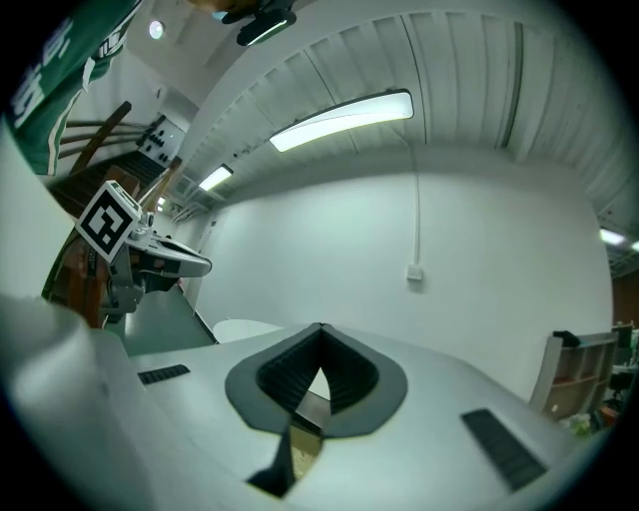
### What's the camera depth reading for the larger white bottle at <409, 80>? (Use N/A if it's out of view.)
N/A

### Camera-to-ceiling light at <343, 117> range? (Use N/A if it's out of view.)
0.81 metres

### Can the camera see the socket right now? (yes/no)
yes

